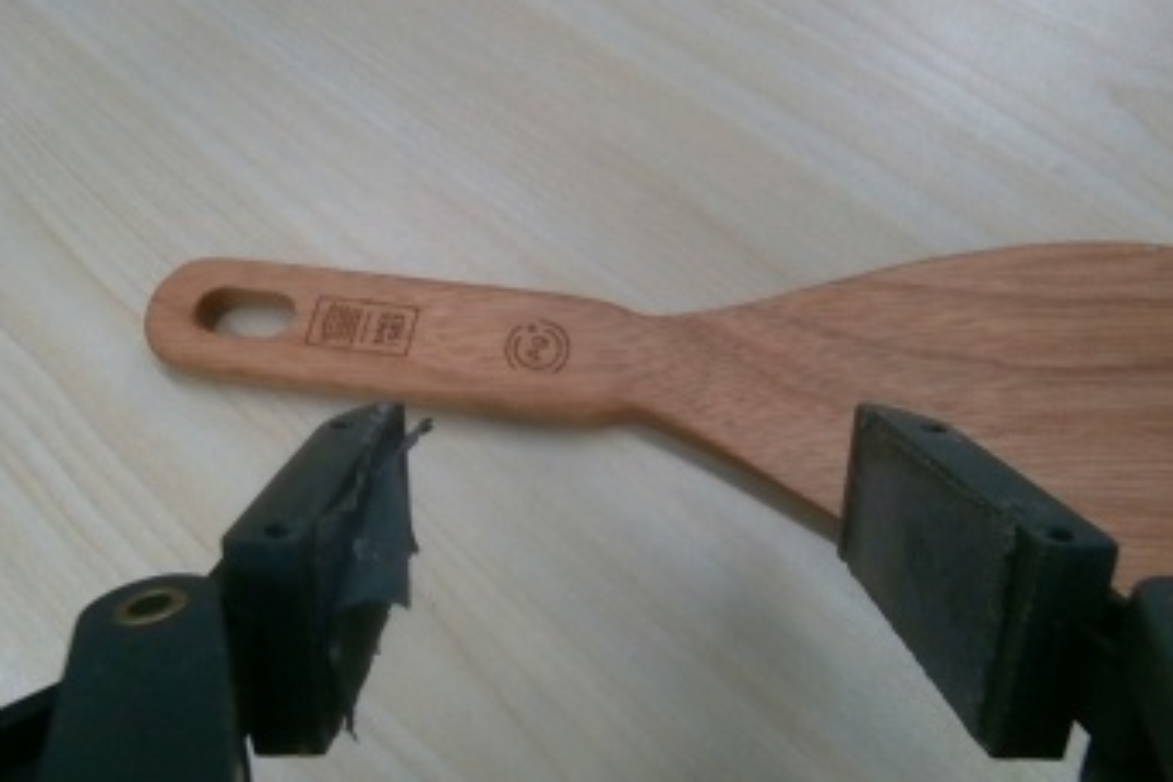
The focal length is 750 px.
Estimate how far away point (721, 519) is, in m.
0.13
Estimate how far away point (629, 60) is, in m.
0.17
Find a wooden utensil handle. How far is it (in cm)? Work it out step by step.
Location: (430, 341)
Edge pixels: (153, 307), (632, 367)
Apparent span = √((632 - 153)² + (367 - 307)²) = 483 px
Real span ≈ 9.5 cm
Distance = focal length × real span / apparent span = 750 × 9.5 / 483 = 14.8 cm
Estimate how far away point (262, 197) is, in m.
0.16
